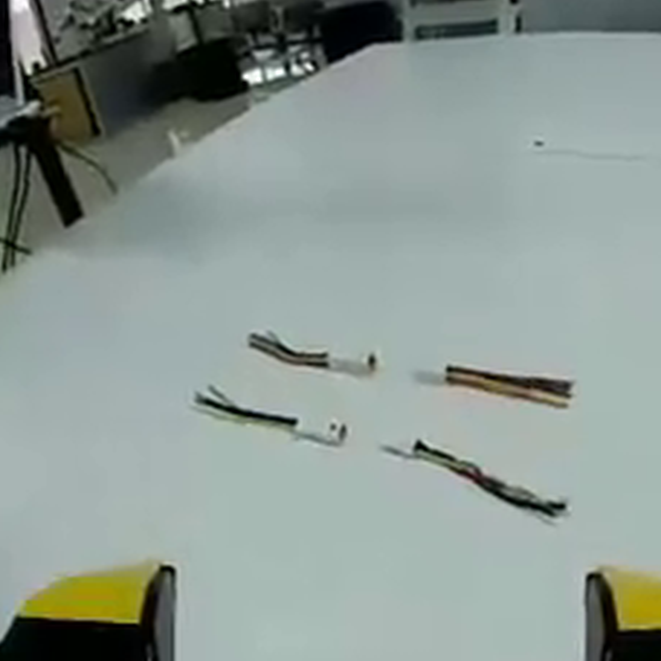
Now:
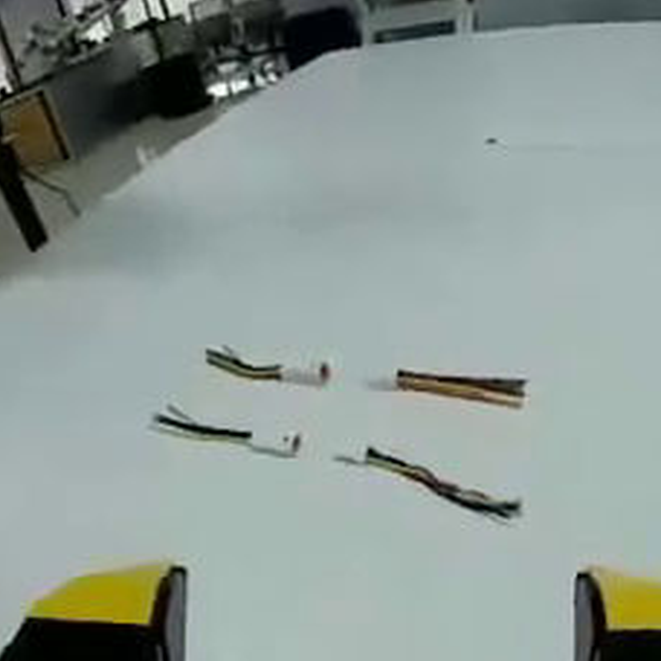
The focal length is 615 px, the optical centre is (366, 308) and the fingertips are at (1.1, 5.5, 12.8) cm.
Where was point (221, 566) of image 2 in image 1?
[258, 552]
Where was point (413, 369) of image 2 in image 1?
[461, 364]
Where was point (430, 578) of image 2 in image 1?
[471, 572]
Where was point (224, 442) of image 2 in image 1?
[268, 426]
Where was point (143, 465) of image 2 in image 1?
[181, 446]
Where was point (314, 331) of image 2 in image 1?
[358, 322]
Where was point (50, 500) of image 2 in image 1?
[81, 476]
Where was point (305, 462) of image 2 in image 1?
[351, 451]
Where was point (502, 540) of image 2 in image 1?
[544, 538]
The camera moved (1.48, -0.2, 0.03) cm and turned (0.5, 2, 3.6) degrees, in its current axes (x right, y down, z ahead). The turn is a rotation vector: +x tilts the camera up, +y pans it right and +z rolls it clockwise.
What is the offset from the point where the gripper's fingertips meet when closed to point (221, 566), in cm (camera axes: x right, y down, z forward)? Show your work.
In image 1: (258, 552)
Lens distortion: too large to triangulate
Estimated depth ~ 24.6 cm
Right of the camera ~ -6.3 cm
Down from the camera ~ 11.3 cm
Offset = (right, down, depth) - fingertips = (-6.3, 11.3, 24.6) - (1.1, 5.5, 12.8) = (-7.4, 5.8, 11.8) cm
If I closed now, would that point be between the fingertips? no
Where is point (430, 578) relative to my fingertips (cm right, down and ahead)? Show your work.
In image 1: (471, 572)
Lens distortion: too large to triangulate
Estimated depth ~ 22.0 cm
Right of the camera ~ 2.5 cm
Down from the camera ~ 10.4 cm
Offset = (right, down, depth) - fingertips = (2.5, 10.4, 22.0) - (1.1, 5.5, 12.8) = (1.4, 4.9, 9.2) cm
If I closed now, would that point be between the fingertips? no
